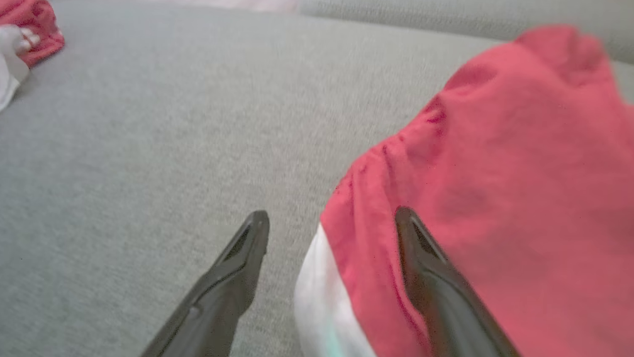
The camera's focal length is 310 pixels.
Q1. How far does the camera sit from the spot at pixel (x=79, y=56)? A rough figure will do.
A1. 27 centimetres

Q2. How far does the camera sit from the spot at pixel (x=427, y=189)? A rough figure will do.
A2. 13 centimetres

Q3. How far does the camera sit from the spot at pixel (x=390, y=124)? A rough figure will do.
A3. 19 centimetres

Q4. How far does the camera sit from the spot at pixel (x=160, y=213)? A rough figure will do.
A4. 15 centimetres

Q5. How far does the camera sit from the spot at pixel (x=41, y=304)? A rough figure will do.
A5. 13 centimetres

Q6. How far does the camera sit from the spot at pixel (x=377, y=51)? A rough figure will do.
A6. 26 centimetres

